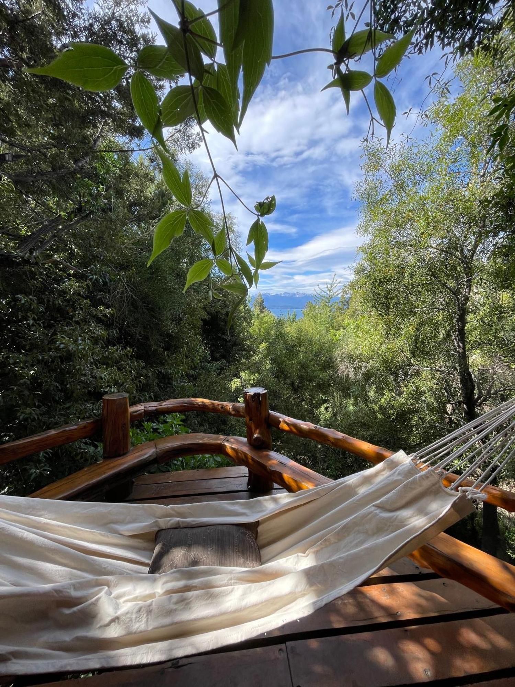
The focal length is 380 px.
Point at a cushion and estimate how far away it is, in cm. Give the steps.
Location: (206, 547)
Opposite edges: (153, 551), (256, 542)
Size in the image = √((256 − 153)² + (551 − 542)²) = 103 px
Actual size ≈ 38.0 cm
Distance = focal length × actual size / size in the image = 380 × 38.0 / 103 = 140.2 cm
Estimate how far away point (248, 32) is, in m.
0.442
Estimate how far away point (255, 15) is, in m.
0.438
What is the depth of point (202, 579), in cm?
113.4
